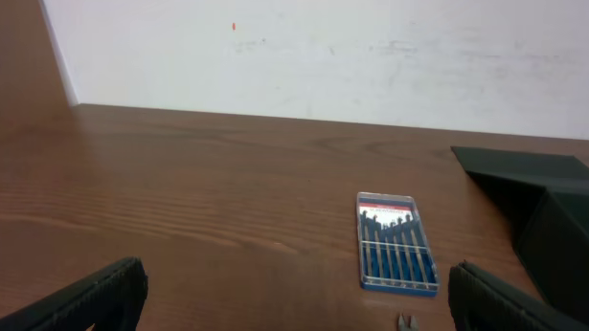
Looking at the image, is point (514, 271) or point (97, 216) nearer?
point (514, 271)

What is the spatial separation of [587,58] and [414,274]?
49.2 cm

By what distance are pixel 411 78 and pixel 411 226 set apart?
1.003 ft

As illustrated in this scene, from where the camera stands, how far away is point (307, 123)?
607 millimetres

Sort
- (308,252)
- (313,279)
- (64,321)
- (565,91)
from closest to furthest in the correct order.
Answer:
(64,321) → (313,279) → (308,252) → (565,91)

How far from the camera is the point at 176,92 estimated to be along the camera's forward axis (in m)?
0.632

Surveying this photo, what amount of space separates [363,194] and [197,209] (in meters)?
0.207

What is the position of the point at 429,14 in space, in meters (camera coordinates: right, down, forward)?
(0.214, -0.239, 0.487)

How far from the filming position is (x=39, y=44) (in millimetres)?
590

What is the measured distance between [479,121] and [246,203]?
45.4cm

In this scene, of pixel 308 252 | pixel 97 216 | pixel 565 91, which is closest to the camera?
pixel 308 252

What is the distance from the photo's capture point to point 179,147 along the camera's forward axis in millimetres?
517

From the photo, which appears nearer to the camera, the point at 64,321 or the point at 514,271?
the point at 64,321

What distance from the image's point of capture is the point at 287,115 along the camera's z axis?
2.026 feet

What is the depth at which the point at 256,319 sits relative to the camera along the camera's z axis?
25.8 cm

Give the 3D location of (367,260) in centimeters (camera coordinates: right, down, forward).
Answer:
(7.0, 9.2, 29.9)

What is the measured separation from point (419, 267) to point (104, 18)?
2.175ft

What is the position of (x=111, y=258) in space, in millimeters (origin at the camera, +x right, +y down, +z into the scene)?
(-184, 94, 313)

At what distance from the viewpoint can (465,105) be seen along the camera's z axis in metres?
0.553

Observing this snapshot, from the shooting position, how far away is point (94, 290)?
7.3 centimetres

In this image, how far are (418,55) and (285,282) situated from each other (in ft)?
1.423

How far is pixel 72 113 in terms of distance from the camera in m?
0.644

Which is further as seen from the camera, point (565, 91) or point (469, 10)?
point (565, 91)
